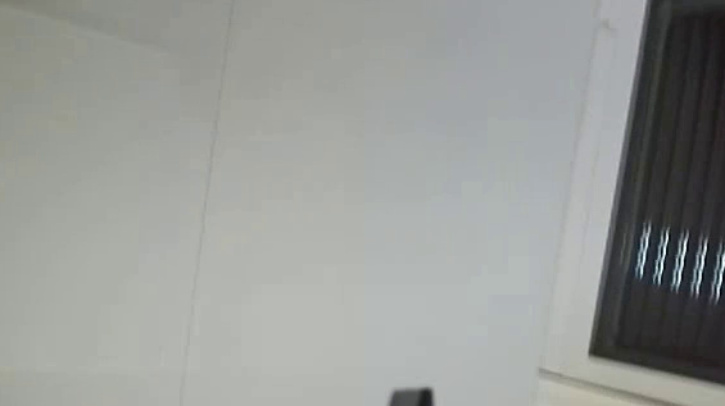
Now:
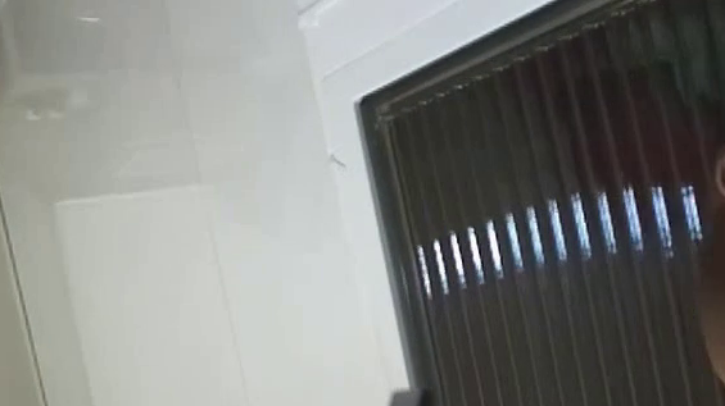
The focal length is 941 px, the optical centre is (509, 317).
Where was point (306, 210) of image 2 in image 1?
[349, 89]
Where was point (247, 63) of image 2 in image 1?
out of view
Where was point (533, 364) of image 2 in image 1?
out of view
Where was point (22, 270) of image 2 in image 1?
out of view
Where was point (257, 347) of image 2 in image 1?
[234, 199]
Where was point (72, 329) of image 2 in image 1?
out of view
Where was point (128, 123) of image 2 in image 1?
out of view
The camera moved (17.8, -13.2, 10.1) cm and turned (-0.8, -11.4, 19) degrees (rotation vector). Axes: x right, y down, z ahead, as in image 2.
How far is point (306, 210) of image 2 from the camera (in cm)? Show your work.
Same point in image 1: (349, 89)
Lens distortion: small
With the camera's turn undone = (349, 89) rotated by (0.8, 11.4, -19) degrees = (468, 113)
Disparity in x = 468 − 306 = 162 px
Pixels from centre = 468 − 509 = -41 px
Depth = (focal length × move right − pixels from centre × move ahead) / disparity = (941 × 17.8 − (-41) × 10.1) / 162 = (16749.8 − (-414.1)) / 162 = 17163.9 / 162 = 106.0 cm
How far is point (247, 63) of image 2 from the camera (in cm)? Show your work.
Same point in image 1: out of view, so can't triangulate
Estimated depth ≈ 109.6 cm
